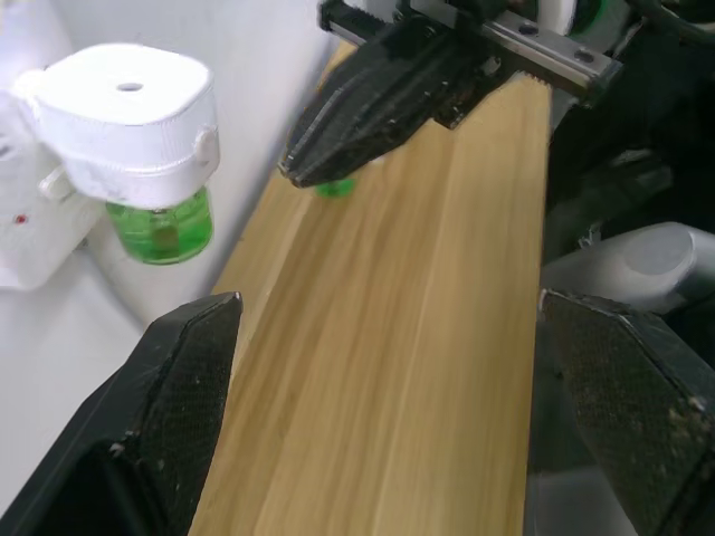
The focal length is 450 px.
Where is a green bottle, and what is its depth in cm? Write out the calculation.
Position in the image: (170, 235)
Opposite edges: (120, 236), (212, 221)
Size in the image = sqrt((212 - 120)^2 + (236 - 221)^2) = 93 px
True size ≈ 3.8 cm
Depth = focal length * true size / size in the image = 450 * 3.8 / 93 = 18.4 cm
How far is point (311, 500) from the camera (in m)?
0.318
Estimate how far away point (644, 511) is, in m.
0.069
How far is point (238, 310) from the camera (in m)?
0.101
